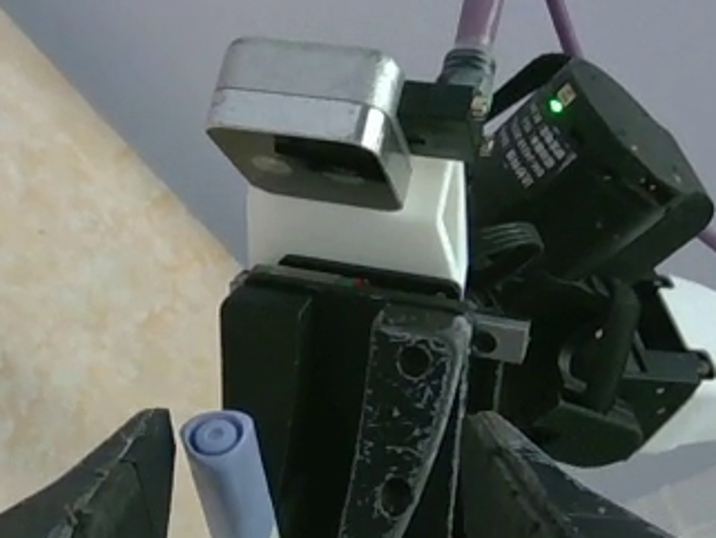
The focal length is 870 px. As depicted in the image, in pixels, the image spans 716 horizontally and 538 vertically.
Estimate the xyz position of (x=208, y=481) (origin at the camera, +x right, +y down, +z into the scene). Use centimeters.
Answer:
(-2.5, 3.5, 14.2)

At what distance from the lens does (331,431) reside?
0.223 m

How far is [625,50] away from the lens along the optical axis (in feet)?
2.300

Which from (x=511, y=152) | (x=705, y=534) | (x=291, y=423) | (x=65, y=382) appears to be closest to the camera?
(x=291, y=423)

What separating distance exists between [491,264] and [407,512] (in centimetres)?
9.9

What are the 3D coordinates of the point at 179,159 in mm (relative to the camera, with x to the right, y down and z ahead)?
(-168, -102, 817)

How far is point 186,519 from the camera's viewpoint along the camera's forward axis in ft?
1.900

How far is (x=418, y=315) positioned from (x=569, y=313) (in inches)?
4.64

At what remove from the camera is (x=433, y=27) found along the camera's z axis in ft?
2.401

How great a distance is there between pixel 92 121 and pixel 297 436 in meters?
0.604

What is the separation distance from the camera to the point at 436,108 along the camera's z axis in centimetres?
19.1

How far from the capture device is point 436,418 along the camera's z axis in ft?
0.667

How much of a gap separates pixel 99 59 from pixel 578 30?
1.390 feet

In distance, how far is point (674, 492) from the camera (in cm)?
53.1

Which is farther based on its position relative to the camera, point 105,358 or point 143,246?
point 143,246

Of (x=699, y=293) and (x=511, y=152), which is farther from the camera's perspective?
(x=699, y=293)

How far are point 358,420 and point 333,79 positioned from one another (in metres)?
0.085

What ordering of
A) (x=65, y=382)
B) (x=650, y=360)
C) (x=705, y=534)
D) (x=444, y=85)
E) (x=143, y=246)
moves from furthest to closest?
(x=143, y=246)
(x=65, y=382)
(x=705, y=534)
(x=650, y=360)
(x=444, y=85)

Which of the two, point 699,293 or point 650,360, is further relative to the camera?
point 699,293

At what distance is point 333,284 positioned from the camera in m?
0.219

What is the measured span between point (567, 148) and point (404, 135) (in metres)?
0.093

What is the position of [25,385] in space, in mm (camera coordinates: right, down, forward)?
(-212, 74, 542)

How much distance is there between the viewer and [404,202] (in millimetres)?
208
